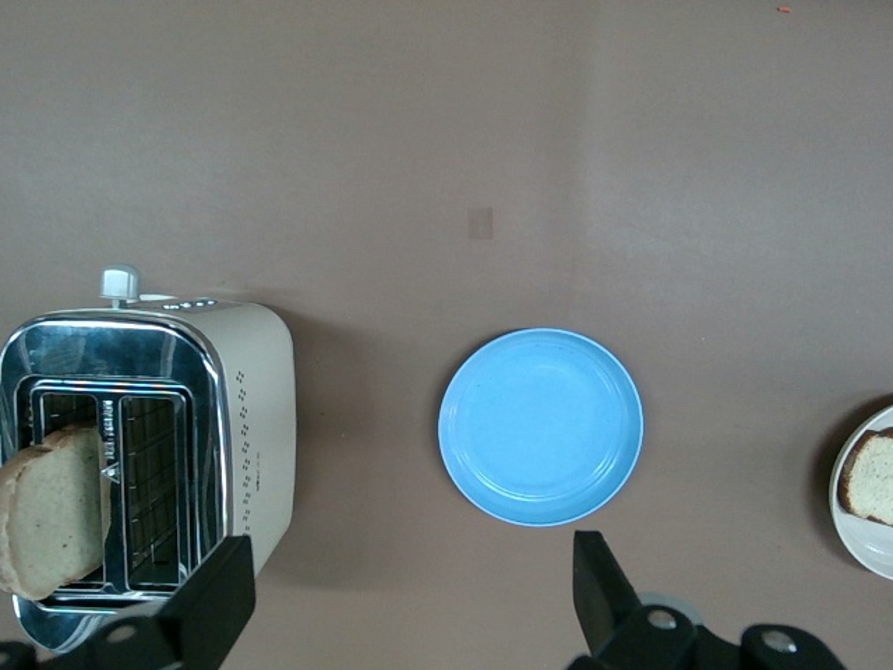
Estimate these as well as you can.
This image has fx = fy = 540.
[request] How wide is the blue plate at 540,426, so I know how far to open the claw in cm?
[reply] About 19.8 centimetres across.
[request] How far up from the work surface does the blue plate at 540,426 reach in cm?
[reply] I'd say 1.9 centimetres.
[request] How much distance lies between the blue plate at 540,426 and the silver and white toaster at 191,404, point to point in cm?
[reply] Close to 32.2 centimetres.
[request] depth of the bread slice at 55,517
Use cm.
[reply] Maybe 35.1 centimetres.
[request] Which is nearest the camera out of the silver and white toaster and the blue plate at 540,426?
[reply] The closer one is the silver and white toaster.
